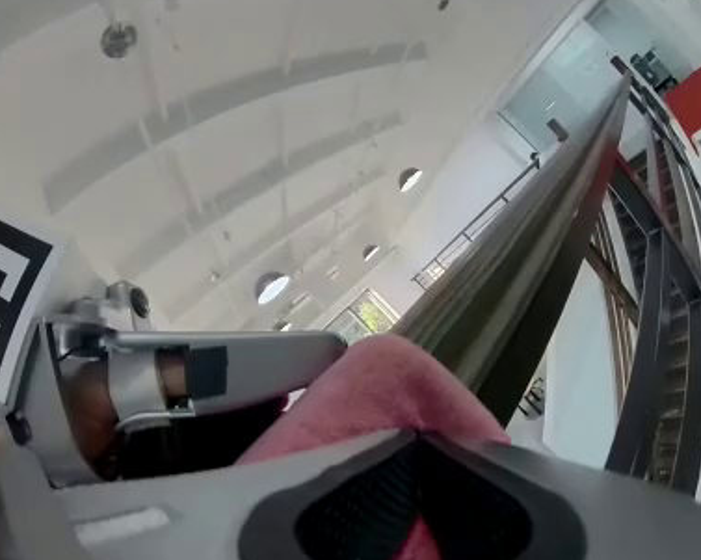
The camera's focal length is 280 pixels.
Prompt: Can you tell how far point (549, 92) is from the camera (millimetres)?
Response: 3542

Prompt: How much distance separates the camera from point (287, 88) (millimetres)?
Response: 2808

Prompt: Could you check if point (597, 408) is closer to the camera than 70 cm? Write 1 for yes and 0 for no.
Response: 0

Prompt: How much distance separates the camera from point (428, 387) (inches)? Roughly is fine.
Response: 4

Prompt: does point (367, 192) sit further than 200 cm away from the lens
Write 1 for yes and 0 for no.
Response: 1

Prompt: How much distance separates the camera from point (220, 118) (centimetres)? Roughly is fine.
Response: 259

